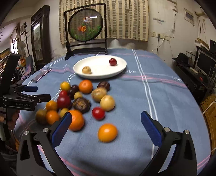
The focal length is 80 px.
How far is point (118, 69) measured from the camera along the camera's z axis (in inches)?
14.66

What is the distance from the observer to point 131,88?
26.5cm

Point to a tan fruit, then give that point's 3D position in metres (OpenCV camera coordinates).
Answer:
(86, 70), at (-0.084, -0.074, 0.328)

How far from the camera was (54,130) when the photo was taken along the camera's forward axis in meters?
0.062

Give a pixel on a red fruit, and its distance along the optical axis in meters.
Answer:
(112,61), 0.393 meters

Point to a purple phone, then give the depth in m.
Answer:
(41, 75), 0.391 m

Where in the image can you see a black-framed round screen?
(85,25)

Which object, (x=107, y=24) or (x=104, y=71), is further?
(x=107, y=24)

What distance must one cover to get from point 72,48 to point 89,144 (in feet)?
4.965

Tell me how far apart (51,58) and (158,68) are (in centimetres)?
182.1

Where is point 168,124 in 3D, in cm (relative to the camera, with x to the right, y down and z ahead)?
(14.7, 8.6, 14.7)

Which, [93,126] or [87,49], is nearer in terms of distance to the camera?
[93,126]

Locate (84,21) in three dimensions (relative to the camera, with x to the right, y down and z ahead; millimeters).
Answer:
(-178, -516, 473)

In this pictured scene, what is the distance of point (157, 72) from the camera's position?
1.104ft

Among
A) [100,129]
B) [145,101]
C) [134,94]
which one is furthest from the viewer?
[134,94]

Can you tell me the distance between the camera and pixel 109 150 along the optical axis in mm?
122

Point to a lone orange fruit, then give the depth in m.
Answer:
(107, 132), 0.129 m

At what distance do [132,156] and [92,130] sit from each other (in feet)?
0.334

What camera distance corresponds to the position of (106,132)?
12.9 centimetres

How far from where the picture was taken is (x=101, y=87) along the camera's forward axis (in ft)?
0.847

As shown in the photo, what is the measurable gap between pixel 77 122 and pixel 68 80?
0.774 ft

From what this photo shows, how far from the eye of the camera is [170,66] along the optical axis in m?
1.058

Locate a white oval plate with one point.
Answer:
(118,70)
